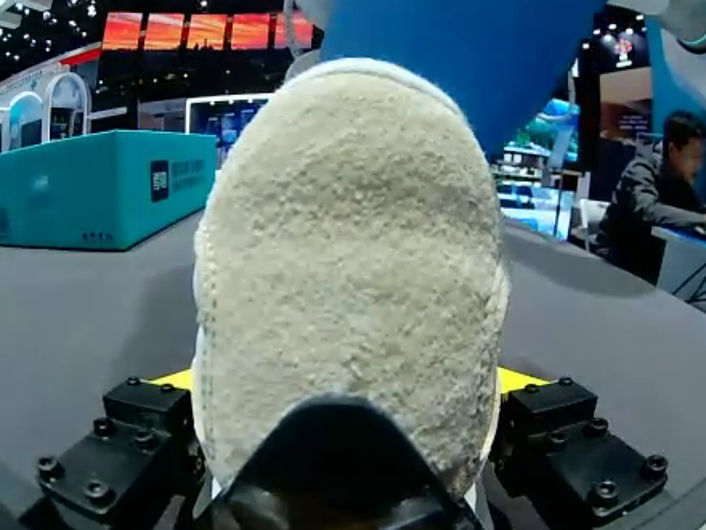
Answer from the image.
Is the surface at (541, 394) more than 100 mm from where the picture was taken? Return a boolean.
false

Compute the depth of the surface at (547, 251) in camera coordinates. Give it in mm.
Its depth is about 403 mm.

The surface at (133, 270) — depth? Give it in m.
Around 0.284 m.

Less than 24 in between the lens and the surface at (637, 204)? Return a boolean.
false

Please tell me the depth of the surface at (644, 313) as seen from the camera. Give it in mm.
I'd estimate 215 mm.

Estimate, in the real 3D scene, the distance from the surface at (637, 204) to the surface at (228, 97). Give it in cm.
It's about 556.2 cm.

